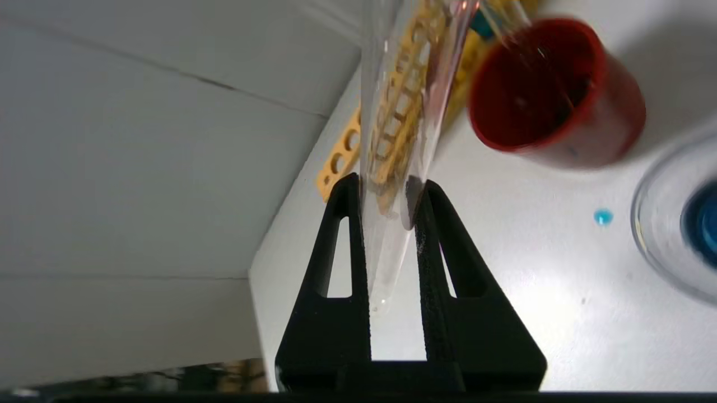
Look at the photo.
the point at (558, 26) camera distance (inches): 8.4
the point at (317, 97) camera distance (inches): 22.3
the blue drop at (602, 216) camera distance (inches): 10.0
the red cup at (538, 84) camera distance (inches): 10.1
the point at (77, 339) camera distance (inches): 28.6
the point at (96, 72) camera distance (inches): 17.1
